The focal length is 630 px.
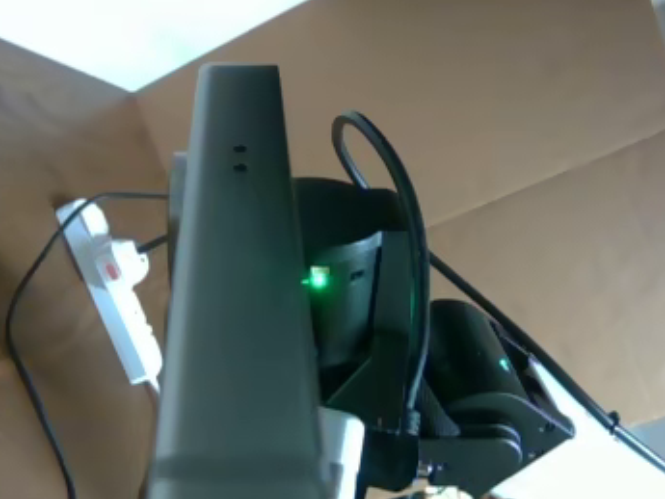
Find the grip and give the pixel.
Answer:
(239,309)

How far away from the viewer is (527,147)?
96.7 cm

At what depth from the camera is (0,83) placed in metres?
0.64

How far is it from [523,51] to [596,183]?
0.22m

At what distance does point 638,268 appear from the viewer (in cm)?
97.2

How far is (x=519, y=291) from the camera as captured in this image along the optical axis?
98.9cm

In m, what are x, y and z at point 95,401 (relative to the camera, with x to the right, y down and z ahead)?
(-0.226, 0.145, 0.570)

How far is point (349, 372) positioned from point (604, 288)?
32.30 inches

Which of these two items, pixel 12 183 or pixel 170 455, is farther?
pixel 12 183

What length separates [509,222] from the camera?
98.0 centimetres

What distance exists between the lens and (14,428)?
44.5cm

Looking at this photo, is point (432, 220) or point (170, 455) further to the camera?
point (432, 220)

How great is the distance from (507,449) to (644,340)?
80.5cm

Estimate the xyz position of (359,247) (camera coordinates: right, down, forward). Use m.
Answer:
(0.009, -0.001, 0.240)

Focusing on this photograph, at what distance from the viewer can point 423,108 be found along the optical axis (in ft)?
3.20

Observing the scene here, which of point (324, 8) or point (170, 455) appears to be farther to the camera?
point (324, 8)

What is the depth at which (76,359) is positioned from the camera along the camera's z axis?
0.57 meters

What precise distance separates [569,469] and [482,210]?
697mm
